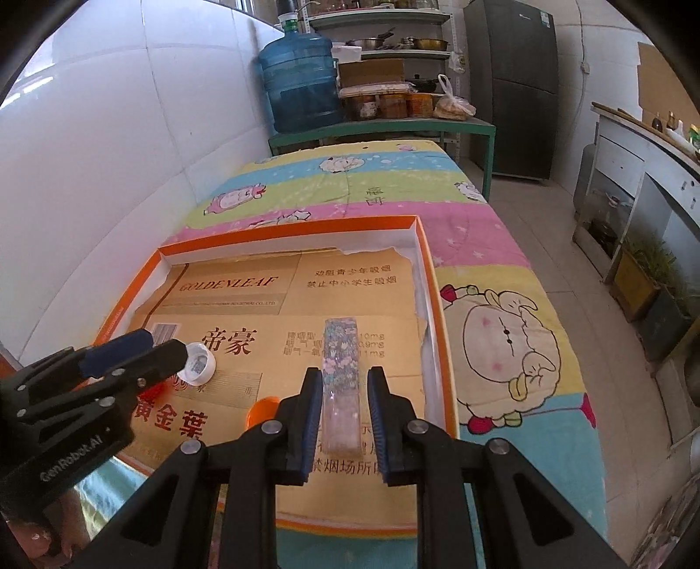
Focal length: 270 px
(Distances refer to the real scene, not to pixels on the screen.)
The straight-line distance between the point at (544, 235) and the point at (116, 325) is 1612 mm.
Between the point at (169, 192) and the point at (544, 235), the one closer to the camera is the point at (169, 192).
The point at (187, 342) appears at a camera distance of 193 mm.
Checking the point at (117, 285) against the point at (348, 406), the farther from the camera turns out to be the point at (117, 285).
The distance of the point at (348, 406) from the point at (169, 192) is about 492 mm.
